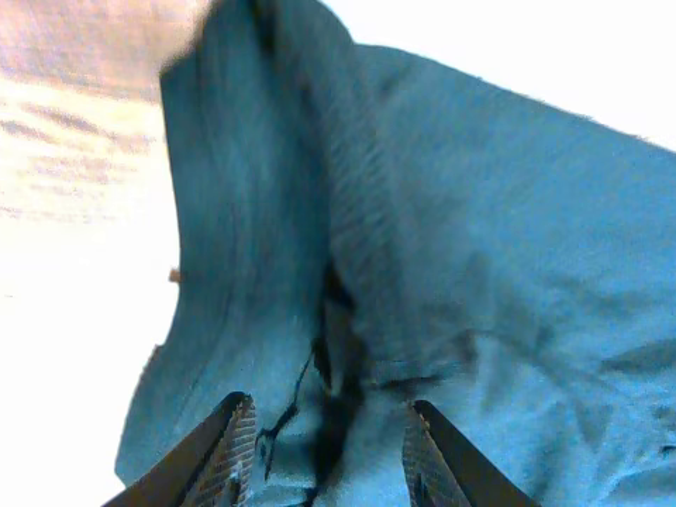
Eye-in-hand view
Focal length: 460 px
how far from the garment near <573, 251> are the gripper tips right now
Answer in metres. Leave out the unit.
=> 0.14
